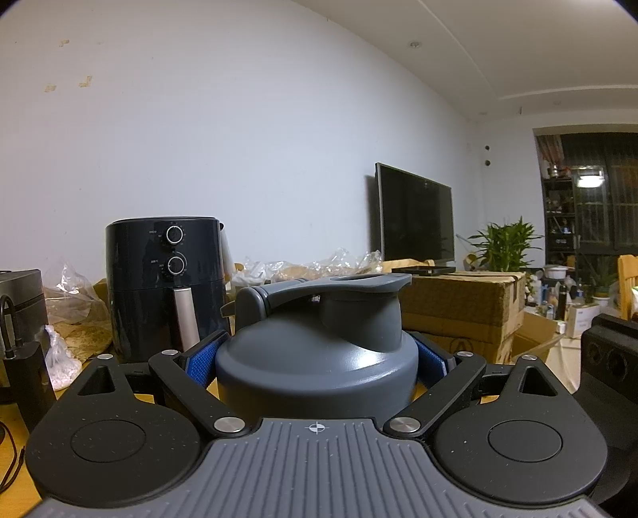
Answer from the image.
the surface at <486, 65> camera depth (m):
1.77
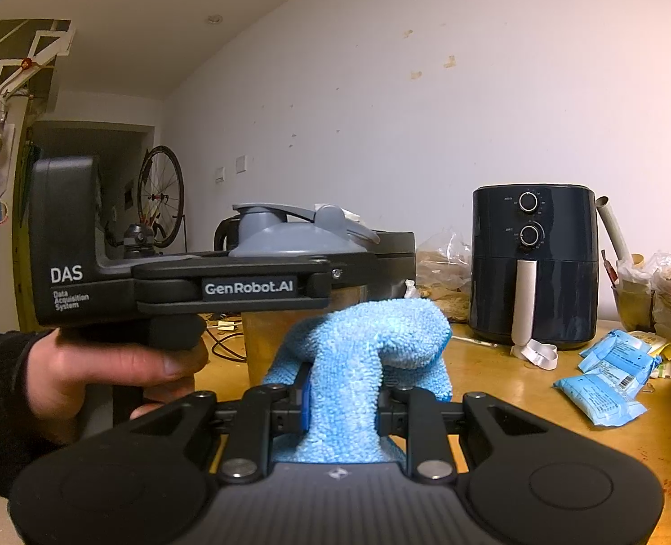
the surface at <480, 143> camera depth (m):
0.96
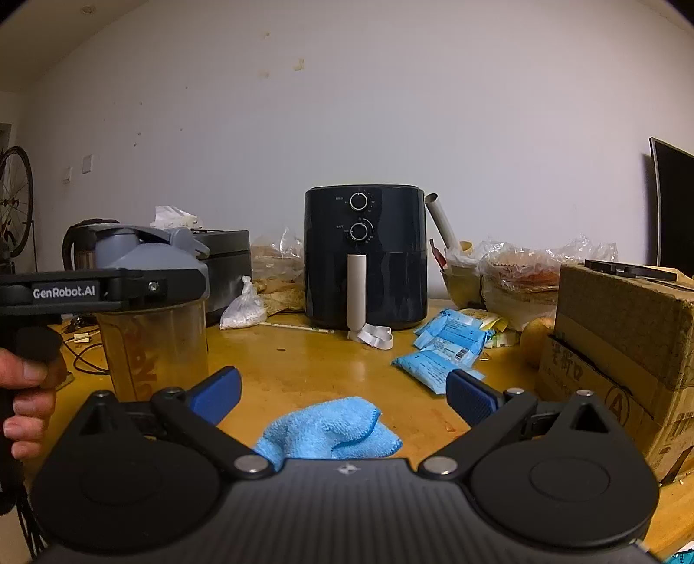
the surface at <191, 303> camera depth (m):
0.19
